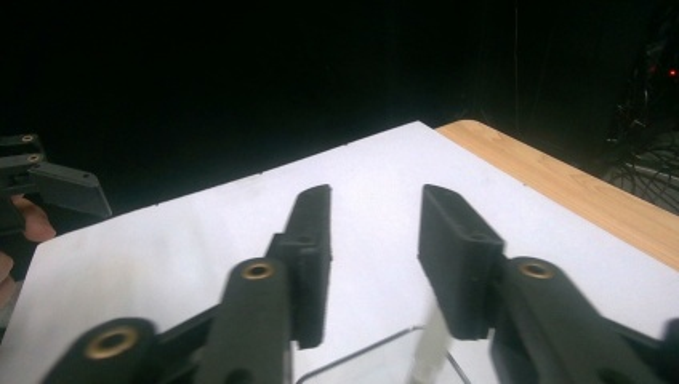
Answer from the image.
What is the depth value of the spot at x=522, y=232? Roughly 32.5 centimetres.
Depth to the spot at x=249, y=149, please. Roughly 79.6 centimetres.
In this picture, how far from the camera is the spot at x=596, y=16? Roughly 119.1 centimetres.
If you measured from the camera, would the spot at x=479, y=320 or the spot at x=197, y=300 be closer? The spot at x=479, y=320.
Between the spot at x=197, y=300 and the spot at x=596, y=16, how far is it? Roughly 151.7 centimetres.
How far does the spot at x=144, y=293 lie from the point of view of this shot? Roughly 30.6 centimetres.
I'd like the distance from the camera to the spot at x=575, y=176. Roughly 41.7 centimetres.
